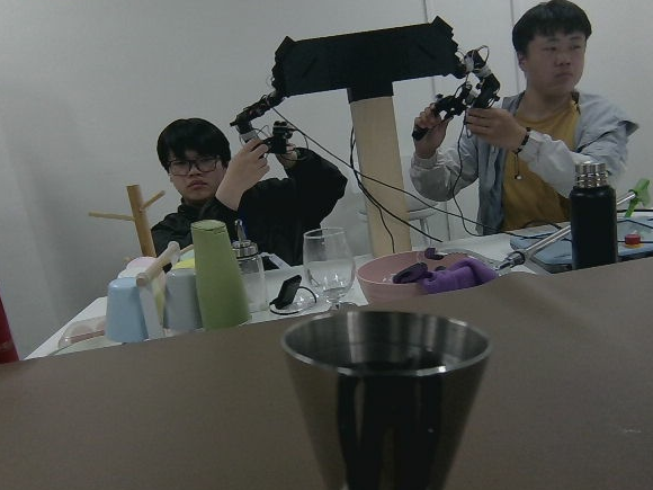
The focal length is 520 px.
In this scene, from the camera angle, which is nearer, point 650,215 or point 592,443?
point 592,443

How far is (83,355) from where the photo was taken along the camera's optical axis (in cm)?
68.0

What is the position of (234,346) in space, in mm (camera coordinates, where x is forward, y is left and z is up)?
(634, 110, -122)

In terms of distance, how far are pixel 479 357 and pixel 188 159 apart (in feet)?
4.357

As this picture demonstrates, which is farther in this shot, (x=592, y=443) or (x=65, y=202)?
(x=65, y=202)

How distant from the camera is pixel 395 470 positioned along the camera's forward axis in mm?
194

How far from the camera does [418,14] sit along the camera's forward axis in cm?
246.7

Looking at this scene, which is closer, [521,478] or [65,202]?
[521,478]

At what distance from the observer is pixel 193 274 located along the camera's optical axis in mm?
779

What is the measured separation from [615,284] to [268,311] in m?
0.552

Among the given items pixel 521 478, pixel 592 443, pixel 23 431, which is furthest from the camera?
pixel 23 431

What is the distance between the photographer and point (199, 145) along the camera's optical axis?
4.724 ft

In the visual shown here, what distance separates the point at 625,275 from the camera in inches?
26.21

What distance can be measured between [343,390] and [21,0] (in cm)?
274.8

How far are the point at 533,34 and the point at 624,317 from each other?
1.191 m

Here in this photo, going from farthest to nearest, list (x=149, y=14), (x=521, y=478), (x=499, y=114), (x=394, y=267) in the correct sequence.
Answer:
(x=149, y=14) > (x=499, y=114) > (x=394, y=267) > (x=521, y=478)

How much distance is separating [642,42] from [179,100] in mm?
2283

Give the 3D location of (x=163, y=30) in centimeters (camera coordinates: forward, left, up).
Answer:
(239.1, 73.7, 97.0)

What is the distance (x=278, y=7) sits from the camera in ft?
7.930

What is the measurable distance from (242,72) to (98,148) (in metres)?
0.756

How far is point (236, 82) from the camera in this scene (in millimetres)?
2463

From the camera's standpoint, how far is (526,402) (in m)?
0.421

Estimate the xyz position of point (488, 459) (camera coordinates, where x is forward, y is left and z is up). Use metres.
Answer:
(0.363, -0.113, -0.150)
